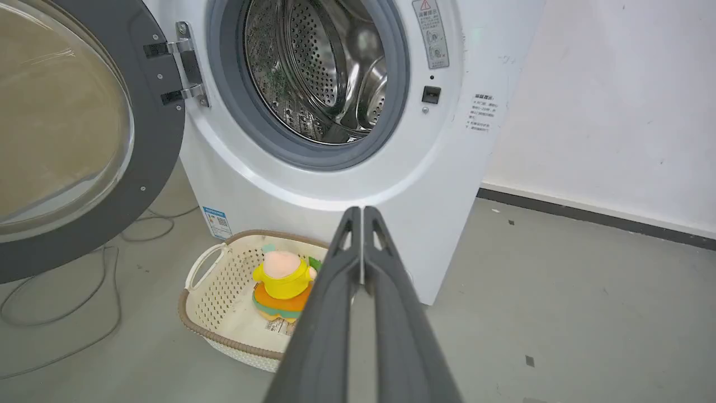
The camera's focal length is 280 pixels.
How far from the spot at pixel (561, 375) is the spot at pixel (453, 242), in meters? Leave out the unit.
=> 0.375
How far from the camera would you say the spot at pixel (611, 174) is, in meters? Leave out the unit.
=> 0.788
For this image, determine the depth of the spot at pixel (443, 310). Answer in meters. Leave out the unit.
=> 0.646
How much distance separates the camera from the spot at pixel (317, 57), in meters? Leave out the unit.
=> 0.771
depth of the spot at pixel (453, 242)
Answer in meters. Leave out the unit.
=> 0.489
What depth would a depth sensor at the camera report for the spot at pixel (135, 38), in meters? Leave out the unit.
=> 0.376
Identify the one closer to the camera: the spot at pixel (561, 375) or the spot at pixel (518, 157).
=> spot at pixel (561, 375)
